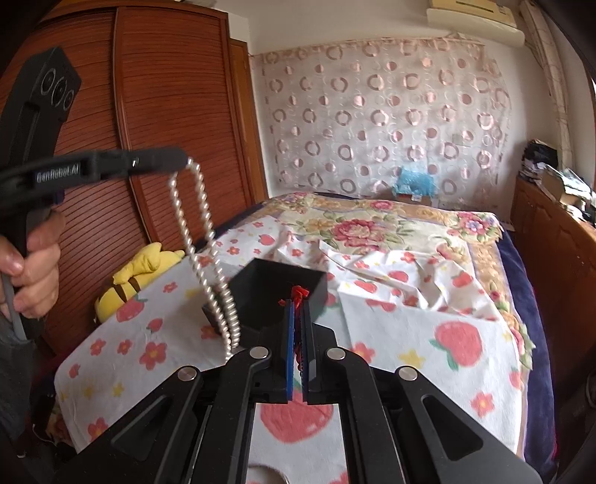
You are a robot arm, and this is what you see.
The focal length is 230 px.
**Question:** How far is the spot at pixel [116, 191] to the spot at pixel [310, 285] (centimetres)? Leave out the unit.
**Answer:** 89.6

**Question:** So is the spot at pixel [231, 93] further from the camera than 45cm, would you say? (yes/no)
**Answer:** Yes.

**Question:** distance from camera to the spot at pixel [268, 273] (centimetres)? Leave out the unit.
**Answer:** 36.1

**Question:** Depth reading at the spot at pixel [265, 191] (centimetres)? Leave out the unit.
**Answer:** 242.6

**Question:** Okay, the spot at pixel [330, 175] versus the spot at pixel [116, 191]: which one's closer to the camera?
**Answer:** spot at pixel [116, 191]

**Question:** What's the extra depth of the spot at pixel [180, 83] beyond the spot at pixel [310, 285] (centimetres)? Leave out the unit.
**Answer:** 45.7

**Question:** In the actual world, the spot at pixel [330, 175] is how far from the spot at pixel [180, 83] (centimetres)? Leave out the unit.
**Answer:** 158.3

